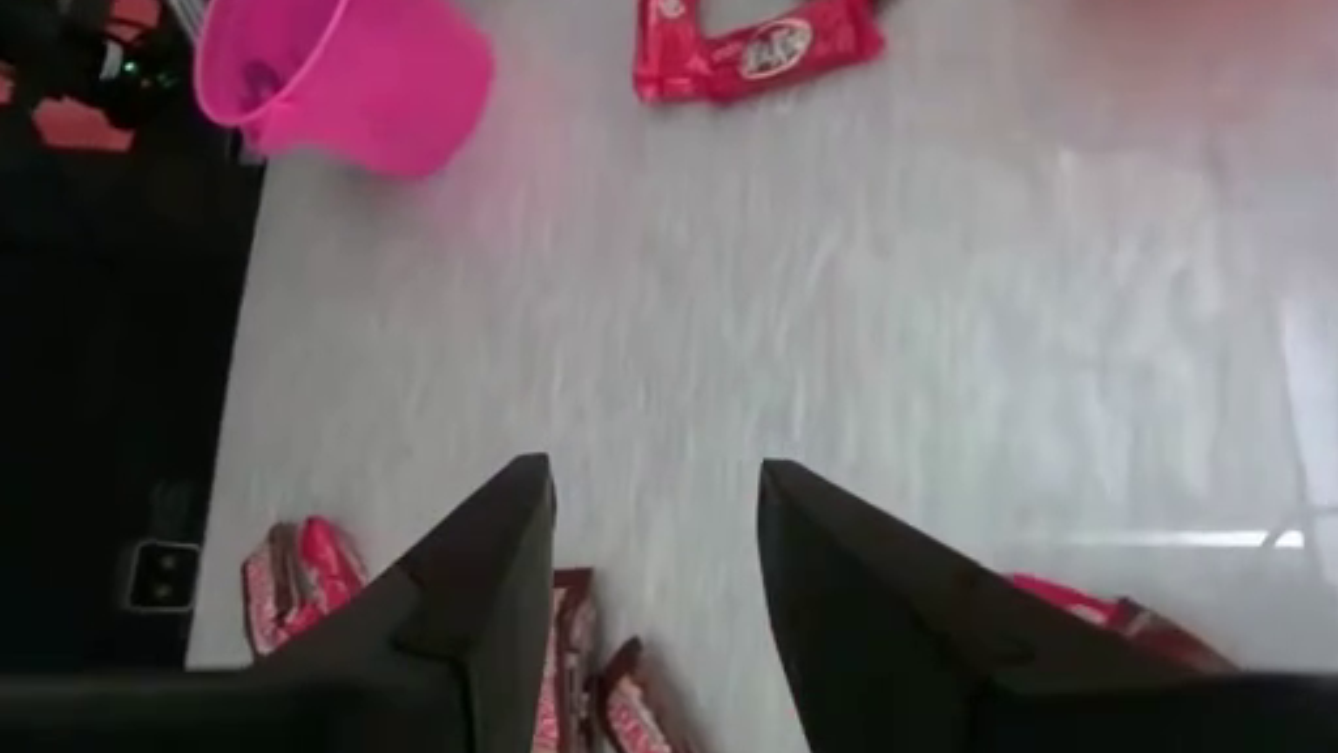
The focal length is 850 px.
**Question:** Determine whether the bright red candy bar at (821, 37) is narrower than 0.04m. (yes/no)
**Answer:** yes

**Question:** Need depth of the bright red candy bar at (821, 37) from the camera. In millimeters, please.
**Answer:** 362mm

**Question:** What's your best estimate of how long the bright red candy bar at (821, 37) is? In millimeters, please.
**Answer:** 74mm

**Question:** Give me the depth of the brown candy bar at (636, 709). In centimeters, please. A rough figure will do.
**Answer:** 34cm

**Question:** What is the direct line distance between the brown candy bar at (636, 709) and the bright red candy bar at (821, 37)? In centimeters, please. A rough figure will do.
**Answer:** 29cm

